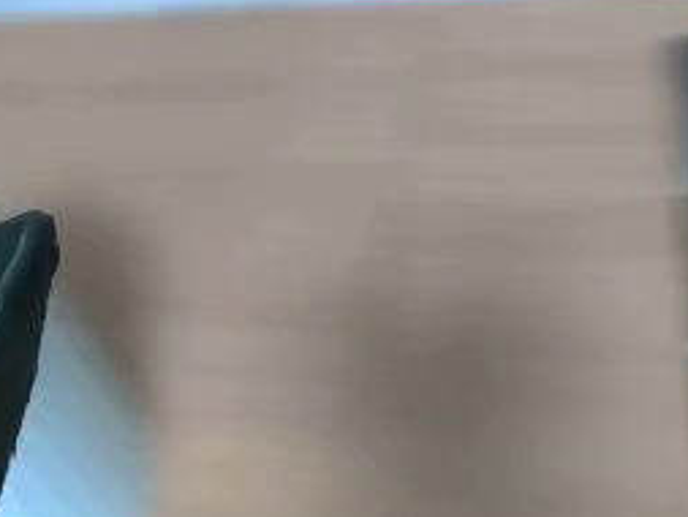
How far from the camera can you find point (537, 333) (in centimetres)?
53.2

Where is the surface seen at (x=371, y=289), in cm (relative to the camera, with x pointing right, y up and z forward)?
(1.6, -2.0, 57.3)

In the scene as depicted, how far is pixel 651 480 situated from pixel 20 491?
1.020 ft

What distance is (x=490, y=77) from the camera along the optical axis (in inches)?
27.42

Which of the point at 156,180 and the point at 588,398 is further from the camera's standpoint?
the point at 156,180

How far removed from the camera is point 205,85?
29.38 inches

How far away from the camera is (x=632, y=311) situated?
1.744 feet

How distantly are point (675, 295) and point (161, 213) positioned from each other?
0.356m

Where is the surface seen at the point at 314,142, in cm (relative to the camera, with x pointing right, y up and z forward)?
(-2.4, 8.8, 67.7)

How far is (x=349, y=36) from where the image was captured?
0.759 meters

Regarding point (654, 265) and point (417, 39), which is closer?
point (654, 265)

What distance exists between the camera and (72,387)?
0.426 metres

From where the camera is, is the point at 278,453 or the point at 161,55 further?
the point at 161,55

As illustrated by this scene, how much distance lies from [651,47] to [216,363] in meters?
0.413

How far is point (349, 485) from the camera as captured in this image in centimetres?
48.3

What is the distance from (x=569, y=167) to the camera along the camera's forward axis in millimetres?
618

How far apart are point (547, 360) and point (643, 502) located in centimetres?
9.7

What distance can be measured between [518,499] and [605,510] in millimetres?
44

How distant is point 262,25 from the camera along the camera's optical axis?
0.791 metres

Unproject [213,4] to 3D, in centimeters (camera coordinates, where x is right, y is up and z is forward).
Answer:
(-12.2, 23.5, 81.4)

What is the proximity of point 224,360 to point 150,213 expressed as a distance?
15.4 centimetres
